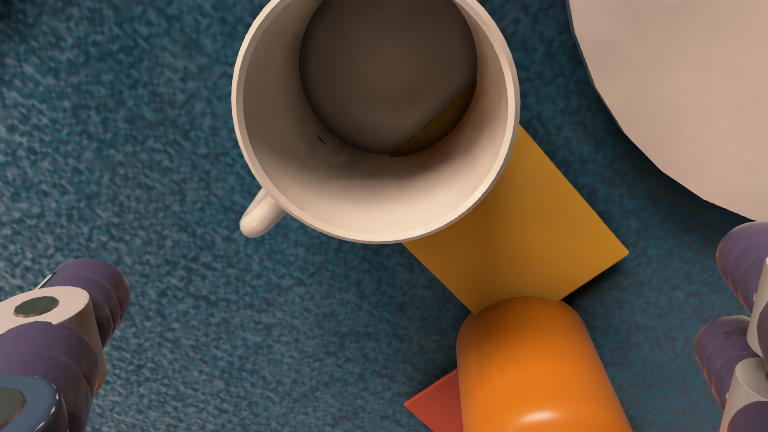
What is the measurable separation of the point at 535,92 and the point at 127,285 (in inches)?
8.51

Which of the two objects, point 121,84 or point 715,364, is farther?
point 121,84

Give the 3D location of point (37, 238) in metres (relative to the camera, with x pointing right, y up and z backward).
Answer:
(-0.209, -0.014, -0.332)

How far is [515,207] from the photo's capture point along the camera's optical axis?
0.29 meters

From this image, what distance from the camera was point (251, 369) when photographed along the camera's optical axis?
36.6cm

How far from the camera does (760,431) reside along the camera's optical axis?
91 millimetres

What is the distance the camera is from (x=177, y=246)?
12.94 inches

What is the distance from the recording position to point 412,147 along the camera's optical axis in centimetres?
28.4

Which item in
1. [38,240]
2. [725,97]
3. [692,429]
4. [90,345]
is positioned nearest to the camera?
[90,345]

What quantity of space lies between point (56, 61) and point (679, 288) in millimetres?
365

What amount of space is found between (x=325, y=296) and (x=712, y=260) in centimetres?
22.5

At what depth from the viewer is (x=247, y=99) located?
197mm

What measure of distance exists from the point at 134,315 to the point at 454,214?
24.6 cm

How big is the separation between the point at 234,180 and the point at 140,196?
57mm

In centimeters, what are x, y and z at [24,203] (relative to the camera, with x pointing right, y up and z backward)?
(-21.1, 0.7, -32.2)

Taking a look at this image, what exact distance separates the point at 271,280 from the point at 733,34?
26.7 centimetres

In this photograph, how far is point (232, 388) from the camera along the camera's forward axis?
1.226ft

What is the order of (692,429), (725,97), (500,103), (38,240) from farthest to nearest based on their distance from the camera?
(692,429) → (38,240) → (725,97) → (500,103)

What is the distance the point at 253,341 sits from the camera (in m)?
0.36

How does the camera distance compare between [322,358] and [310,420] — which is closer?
[322,358]

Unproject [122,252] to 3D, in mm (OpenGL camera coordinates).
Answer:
(-158, -22, -333)

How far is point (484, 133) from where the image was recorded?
8.86 inches

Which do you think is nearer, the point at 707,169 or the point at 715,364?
the point at 715,364
